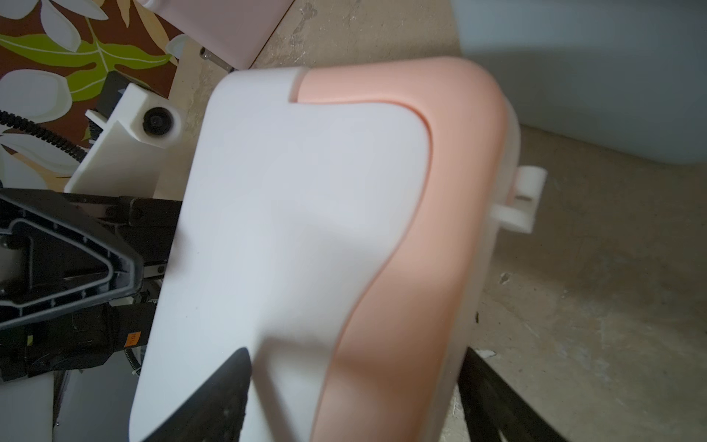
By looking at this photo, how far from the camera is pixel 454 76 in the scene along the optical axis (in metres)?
0.069

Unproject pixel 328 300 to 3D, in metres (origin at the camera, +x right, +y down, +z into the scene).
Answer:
(-0.007, 0.025, 0.082)

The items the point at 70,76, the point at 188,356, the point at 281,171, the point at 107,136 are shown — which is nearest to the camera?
the point at 281,171

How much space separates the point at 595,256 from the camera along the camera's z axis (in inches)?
6.51

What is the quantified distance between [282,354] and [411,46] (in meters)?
0.279

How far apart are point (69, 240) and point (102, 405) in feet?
2.095

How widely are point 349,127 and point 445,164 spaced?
0.113ft

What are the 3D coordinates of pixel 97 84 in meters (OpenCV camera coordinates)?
(-0.501, -0.248, 0.487)

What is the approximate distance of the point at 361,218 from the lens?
0.078 meters

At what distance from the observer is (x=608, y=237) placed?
0.536ft

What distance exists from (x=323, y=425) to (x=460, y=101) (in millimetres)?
98

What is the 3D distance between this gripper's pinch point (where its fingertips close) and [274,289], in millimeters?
40

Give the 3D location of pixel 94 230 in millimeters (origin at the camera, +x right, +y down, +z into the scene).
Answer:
(-124, 4, 120)

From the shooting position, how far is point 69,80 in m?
0.458

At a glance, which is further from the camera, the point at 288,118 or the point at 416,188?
the point at 288,118

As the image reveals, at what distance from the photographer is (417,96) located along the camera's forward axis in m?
0.073

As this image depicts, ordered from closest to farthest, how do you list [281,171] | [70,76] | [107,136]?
[281,171], [107,136], [70,76]

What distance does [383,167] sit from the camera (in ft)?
0.249

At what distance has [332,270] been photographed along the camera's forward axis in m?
0.082

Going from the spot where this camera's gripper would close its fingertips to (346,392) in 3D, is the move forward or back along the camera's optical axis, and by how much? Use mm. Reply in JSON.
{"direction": "back", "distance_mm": 20}

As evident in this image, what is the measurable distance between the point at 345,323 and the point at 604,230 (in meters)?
0.192

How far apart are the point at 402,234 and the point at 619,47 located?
116 millimetres

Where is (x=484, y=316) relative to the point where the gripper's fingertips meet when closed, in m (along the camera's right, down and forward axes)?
(0.103, 0.019, 0.098)

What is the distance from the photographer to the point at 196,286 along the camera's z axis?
0.125 metres

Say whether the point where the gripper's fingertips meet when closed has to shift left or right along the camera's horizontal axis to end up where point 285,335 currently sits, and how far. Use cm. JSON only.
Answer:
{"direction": "left", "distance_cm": 2.4}

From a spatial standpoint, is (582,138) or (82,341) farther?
(82,341)

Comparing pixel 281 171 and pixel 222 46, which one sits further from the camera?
pixel 222 46
